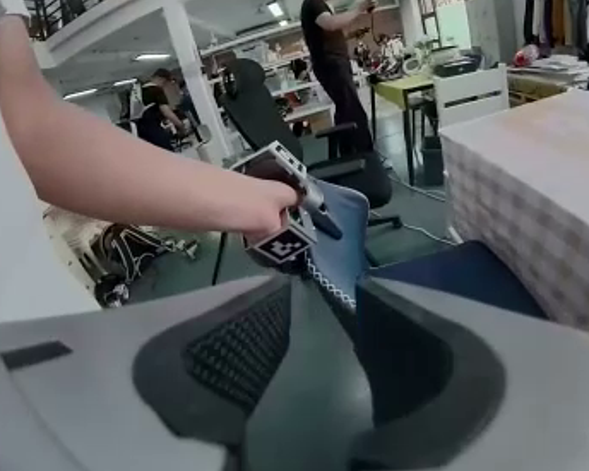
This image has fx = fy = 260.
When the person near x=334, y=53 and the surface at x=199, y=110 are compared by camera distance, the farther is the surface at x=199, y=110.
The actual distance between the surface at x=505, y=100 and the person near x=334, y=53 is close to 1.11 metres.
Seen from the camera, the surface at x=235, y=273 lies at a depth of 1.70 metres.
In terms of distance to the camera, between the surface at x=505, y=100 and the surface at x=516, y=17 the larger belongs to the surface at x=516, y=17.
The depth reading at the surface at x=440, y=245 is 1.29 metres.
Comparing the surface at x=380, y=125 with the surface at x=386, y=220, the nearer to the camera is the surface at x=386, y=220.
